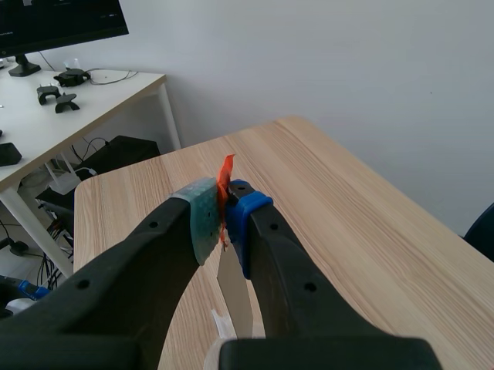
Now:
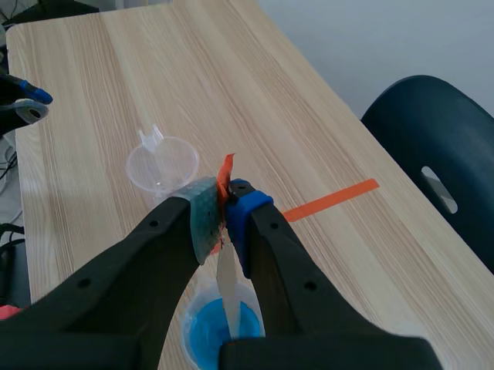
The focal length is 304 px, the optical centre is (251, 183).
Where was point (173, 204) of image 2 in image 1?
on the gripper
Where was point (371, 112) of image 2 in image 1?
[477, 228]
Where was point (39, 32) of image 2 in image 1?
[104, 183]
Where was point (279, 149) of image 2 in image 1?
[380, 300]
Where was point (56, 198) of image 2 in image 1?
out of view
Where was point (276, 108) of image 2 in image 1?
[362, 241]
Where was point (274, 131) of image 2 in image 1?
[368, 274]
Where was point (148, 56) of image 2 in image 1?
hidden
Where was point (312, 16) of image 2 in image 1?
[364, 120]
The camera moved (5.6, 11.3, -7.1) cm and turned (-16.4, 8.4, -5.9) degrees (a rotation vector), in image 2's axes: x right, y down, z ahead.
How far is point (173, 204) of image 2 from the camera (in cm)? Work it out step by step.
Same point in image 1: it moves with the camera, so can't triangulate
Estimated depth ≈ 9.8 cm
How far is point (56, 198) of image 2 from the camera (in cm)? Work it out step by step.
Same point in image 1: out of view, so can't triangulate
Estimated depth ≈ 46.1 cm
